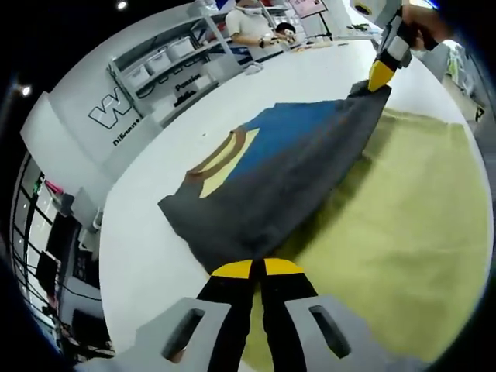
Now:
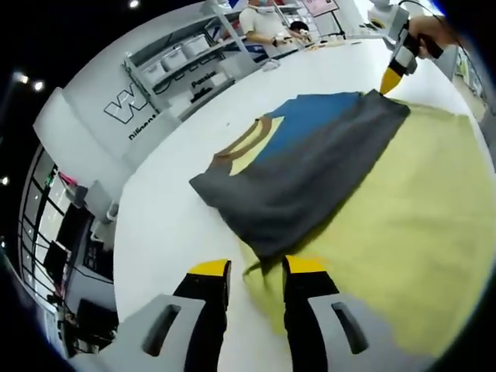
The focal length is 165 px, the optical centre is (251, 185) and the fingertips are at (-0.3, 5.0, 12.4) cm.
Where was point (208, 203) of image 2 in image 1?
[174, 230]
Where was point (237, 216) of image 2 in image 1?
[200, 244]
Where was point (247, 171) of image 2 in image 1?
[217, 193]
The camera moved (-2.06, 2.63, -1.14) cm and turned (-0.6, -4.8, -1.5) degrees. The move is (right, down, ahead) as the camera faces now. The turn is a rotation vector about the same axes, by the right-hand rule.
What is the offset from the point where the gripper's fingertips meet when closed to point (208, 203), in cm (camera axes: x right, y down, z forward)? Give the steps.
In image 1: (174, 230)
Lens distortion: too large to triangulate
Depth by eye ≈ 20.2 cm
Right of the camera ≈ -5.5 cm
Down from the camera ≈ 2.2 cm
From the fingertips = (right, down, depth) - fingertips = (-5.5, 2.2, 20.2) - (-0.3, 5.0, 12.4) = (-5.2, -2.8, 7.8) cm
Would closing now pinch that exact spot? no
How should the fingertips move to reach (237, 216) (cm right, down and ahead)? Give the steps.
In image 1: (200, 244)
Lens distortion: too large to triangulate
Depth by eye ≈ 15.6 cm
Right of the camera = (x - centre x) × depth / focal length = (237 - 251) × 15.6 / 165 = -1.3 cm
Down from the camera = (y - centre y) × depth / focal length = (216 - 185) × 15.6 / 165 = 2.9 cm
From the fingertips = (right, down, depth) - fingertips = (-1.3, 2.9, 15.6) - (-0.3, 5.0, 12.4) = (-1.0, -2.1, 3.2) cm
Would closing now pinch that exact spot? no
